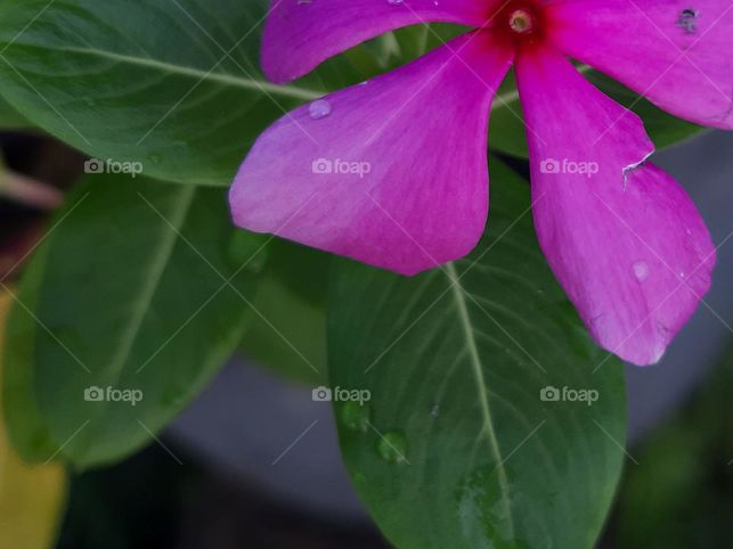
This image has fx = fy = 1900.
The longest measurement of the pink petal @ (610, 211) is around 1 in.
